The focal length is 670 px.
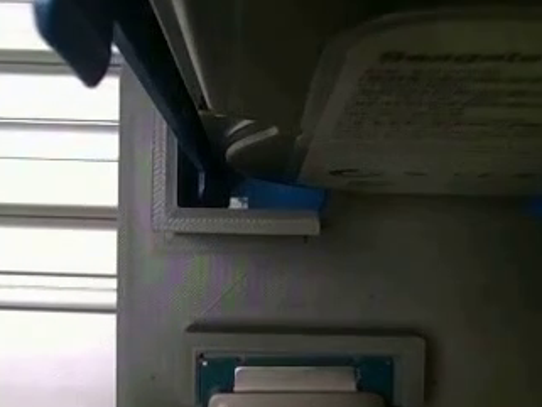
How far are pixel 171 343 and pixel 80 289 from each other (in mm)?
29

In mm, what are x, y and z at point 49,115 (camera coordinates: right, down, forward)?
(-58, -23, 174)

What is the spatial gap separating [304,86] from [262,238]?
104mm

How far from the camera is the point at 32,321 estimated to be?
172mm

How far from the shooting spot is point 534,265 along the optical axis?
167mm

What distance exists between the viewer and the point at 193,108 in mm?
87

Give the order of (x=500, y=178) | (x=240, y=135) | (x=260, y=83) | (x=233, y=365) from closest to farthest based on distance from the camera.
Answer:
(x=260, y=83), (x=240, y=135), (x=500, y=178), (x=233, y=365)

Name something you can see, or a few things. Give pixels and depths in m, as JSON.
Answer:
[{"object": "hard drive", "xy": [519, 103], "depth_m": 0.068}]

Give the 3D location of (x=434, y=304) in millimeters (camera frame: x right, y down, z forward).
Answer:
(41, 25, 166)

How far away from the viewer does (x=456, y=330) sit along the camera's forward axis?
0.544 feet

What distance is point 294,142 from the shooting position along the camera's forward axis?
0.301 ft

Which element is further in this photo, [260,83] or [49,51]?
[49,51]

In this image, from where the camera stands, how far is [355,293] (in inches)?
6.53

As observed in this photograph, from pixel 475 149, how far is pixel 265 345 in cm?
8.1

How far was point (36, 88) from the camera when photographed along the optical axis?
17.5 cm

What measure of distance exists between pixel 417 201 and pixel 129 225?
0.072m

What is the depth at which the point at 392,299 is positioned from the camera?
166 mm

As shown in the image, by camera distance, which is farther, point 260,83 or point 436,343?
point 436,343
